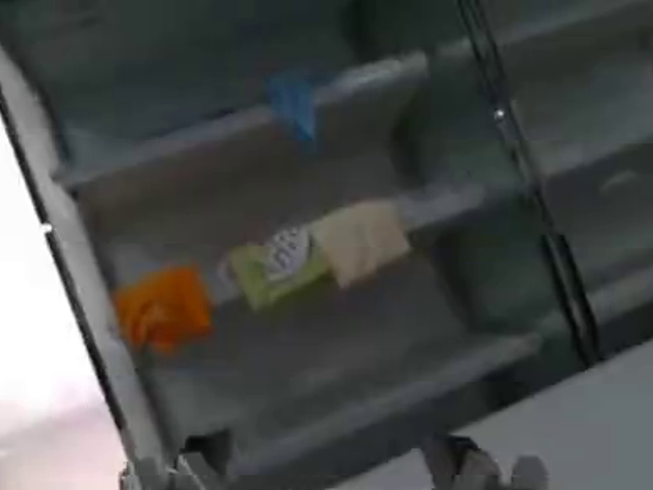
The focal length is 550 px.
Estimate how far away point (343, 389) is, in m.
1.41
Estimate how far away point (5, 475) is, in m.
1.65
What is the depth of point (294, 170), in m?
1.58
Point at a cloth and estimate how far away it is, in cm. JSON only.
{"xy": [360, 237], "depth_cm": 120.4}
